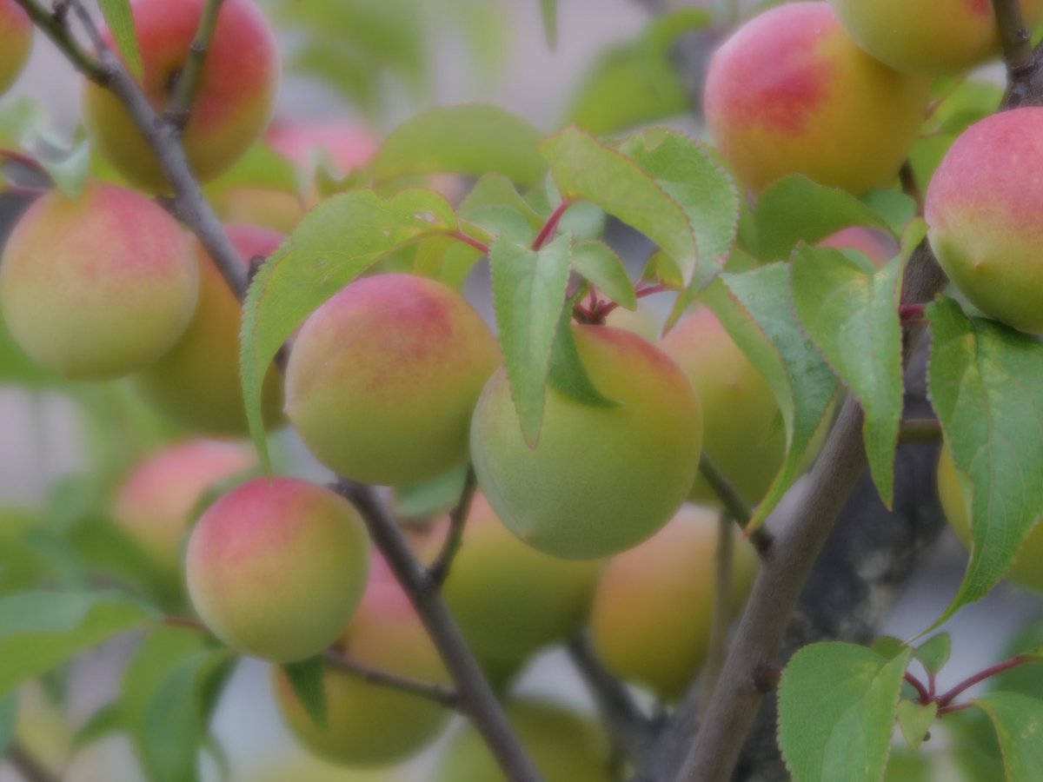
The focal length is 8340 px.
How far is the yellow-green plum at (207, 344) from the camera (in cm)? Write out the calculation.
Opposite edges: (226, 224), (226, 435)
True size: about 3.7 cm
Apparent size = 435 - 224 = 211 px
Distance = focal length * true size / apparent size = 8340 * 3.7 / 211 = 146.2 cm
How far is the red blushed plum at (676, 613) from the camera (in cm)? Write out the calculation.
Opposite edges: (716, 511), (615, 674)
True size: about 3.5 cm
Apparent size = sqrt((716 - 615)^2 + (674 - 511)^2) = 192 px
Distance = focal length * true size / apparent size = 8340 * 3.5 / 192 = 152.0 cm
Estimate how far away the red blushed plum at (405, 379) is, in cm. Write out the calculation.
Opposite edges: (286, 363), (499, 363)
True size: about 3.6 cm
Apparent size = 499 - 286 = 213 px
Distance = focal length * true size / apparent size = 8340 * 3.6 / 213 = 141.0 cm
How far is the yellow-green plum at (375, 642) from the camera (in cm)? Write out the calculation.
Opposite edges: (418, 616), (304, 747)
True size: about 3.1 cm
Apparent size = sqrt((418 - 304)^2 + (747 - 616)^2) = 174 px
Distance = focal length * true size / apparent size = 8340 * 3.1 / 174 = 148.6 cm
